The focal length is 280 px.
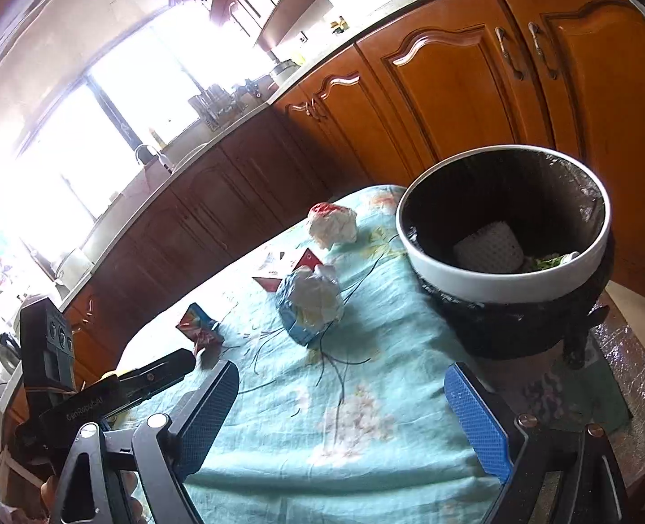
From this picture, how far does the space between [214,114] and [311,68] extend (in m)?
0.95

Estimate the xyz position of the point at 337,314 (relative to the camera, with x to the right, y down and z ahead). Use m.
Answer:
(0.012, 0.043, 0.224)

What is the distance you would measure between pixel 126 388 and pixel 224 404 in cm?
9.0

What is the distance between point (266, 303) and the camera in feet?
1.12

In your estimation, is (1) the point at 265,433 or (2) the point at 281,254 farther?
(2) the point at 281,254

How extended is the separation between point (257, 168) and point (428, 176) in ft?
4.26

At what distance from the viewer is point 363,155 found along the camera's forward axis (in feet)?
3.42

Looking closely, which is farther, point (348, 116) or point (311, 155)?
point (311, 155)

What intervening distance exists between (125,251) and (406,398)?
1.61 metres

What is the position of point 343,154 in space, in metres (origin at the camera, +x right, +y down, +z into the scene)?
(0.087, -0.476, 1.155)

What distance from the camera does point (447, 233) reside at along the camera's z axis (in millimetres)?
288

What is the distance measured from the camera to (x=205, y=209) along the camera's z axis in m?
1.38

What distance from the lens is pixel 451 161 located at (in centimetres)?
26.8

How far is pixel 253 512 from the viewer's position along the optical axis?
133mm

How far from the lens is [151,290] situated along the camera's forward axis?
138.2 cm

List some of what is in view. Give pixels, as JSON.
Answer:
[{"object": "white foam net", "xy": [491, 248]}]

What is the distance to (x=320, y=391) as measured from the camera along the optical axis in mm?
193

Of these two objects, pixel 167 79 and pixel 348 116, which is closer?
pixel 348 116
